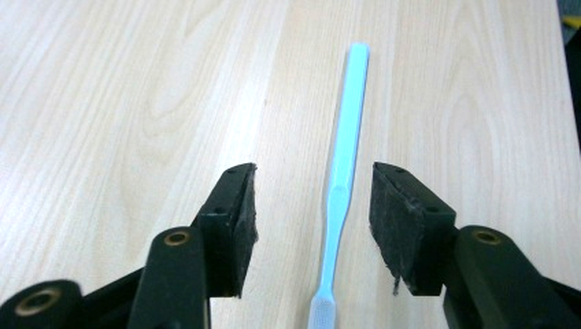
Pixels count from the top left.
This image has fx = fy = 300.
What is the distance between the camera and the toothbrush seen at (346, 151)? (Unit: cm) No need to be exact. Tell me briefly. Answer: I'd say 17 centimeters.
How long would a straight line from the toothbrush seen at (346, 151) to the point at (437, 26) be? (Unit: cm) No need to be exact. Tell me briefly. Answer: approx 12 centimeters
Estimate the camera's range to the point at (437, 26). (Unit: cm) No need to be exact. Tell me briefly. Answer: Depth: 21 centimeters.
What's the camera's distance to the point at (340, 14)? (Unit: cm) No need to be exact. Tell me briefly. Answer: About 22 centimeters.
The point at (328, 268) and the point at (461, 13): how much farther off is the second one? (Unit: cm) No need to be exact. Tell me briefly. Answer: Around 5 centimeters, I think.
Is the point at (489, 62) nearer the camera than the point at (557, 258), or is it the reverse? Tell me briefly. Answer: The point at (557, 258) is the nearer one.
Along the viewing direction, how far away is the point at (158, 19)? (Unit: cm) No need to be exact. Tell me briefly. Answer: 22 centimeters.
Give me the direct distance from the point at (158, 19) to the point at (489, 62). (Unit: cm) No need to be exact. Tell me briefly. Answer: It's about 24 centimeters.
